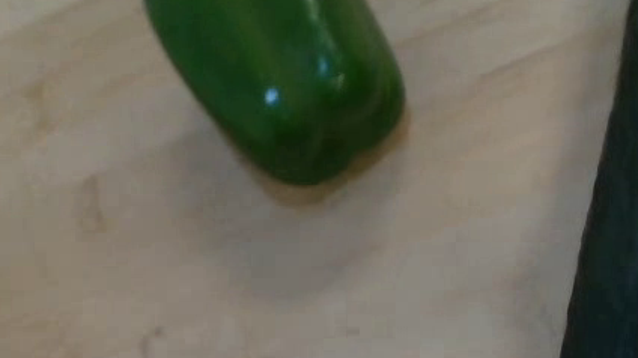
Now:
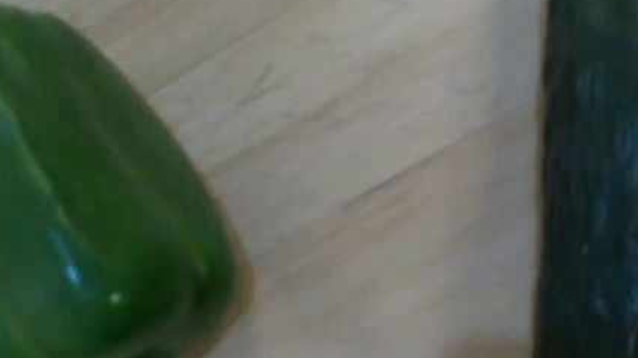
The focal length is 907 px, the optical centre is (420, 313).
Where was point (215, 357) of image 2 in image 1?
[374, 173]
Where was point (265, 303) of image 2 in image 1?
[415, 139]
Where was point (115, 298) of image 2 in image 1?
[340, 77]
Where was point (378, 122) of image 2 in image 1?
[514, 23]
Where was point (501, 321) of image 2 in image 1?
[578, 164]
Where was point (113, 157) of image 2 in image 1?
[348, 0]
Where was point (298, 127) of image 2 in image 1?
[458, 22]
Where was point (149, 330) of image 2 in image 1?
[353, 109]
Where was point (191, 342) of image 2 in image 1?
[367, 144]
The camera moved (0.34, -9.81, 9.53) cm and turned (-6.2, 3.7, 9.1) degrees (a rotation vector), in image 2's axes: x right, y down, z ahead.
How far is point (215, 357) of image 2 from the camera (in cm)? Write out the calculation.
Same point in image 1: (374, 173)
Lens distortion: small
Corrected for the turn = (374, 173) rotated by (6.2, -3.7, -9.1) degrees = (283, 84)
Disparity in y = 84 - 357 = -273 px
Pixels from centre = 84 - 313 = -229 px
Depth = (focal length * move down - pixels from centre * move ahead) / disparity = (907 * (-9.81) - (-229) * 9.53) / (-273) = (-8897.67 - (-2182.37)) / (-273) = -6715.3 / (-273) = 24.6 cm
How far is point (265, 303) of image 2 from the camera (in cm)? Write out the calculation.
Same point in image 1: (415, 139)
Lens distortion: small
Corrected for the turn = (415, 139) rotated by (6.2, -3.7, -9.1) degrees = (319, 42)
Disparity in y = 42 - 303 = -261 px
Pixels from centre = 42 - 313 = -271 px
Depth = (focal length * move down - pixels from centre * move ahead) / disparity = (907 * (-9.81) - (-271) * 9.53) / (-261) = (-8897.67 - (-2582.63)) / (-261) = -6315.04 / (-261) = 24.2 cm
